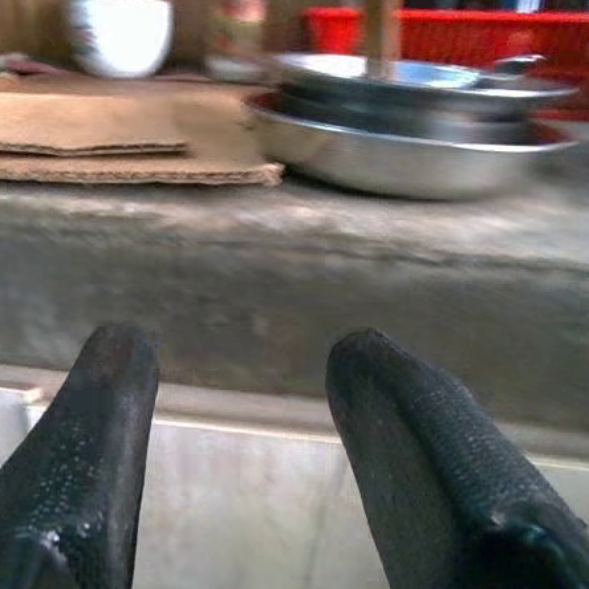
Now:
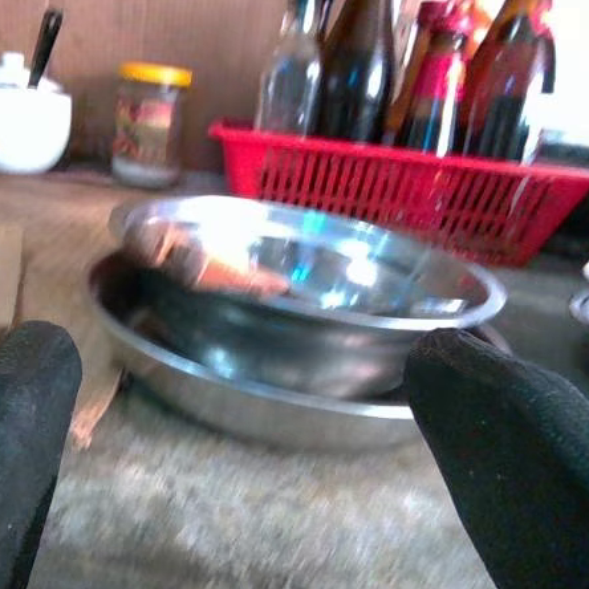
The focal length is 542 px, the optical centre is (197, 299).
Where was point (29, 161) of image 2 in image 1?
[137, 63]
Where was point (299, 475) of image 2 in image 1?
[415, 212]
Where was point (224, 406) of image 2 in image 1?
[363, 164]
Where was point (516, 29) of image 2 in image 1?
out of view
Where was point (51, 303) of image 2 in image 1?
[208, 140]
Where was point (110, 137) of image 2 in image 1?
[202, 40]
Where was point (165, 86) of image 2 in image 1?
out of view
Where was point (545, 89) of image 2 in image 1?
out of view
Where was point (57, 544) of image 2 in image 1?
[270, 232]
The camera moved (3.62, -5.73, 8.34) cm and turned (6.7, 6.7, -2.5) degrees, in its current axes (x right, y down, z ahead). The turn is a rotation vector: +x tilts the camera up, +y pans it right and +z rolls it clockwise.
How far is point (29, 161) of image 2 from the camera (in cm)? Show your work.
Same point in image 1: (137, 63)
Lens distortion: small
Corrected for the turn = (137, 63) rotated by (-6.7, -6.7, 2.5) degrees = (85, 128)
Disparity in x = 85 - 29 = 56 px
Pixels from centre = 85 - 197 = -112 px
Depth = (focal length · move right - pixels from centre · move ahead) / disparity = (542 · 3.62 - (-112) · 8.34) / 56 = (1962.04 - (-934.08)) / 56 = 2896.12 / 56 = 51.7 cm
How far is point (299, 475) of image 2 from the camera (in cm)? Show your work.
Same point in image 1: (415, 212)
Lens distortion: small
Corrected for the turn = (415, 212) rotated by (-6.7, -6.7, 2.5) degrees = (344, 286)
Disparity in y = 286 - 475 = -189 px
Pixels from centre = 286 - 299 = -13 px
Depth = (focal length · move down - pixels from centre · move ahead) / disparity = (542 · (-5.73) - (-13) · 8.34) / (-189) = (-3105.66 - (-108.42)) / (-189) = -2997.24 / (-189) = 15.9 cm
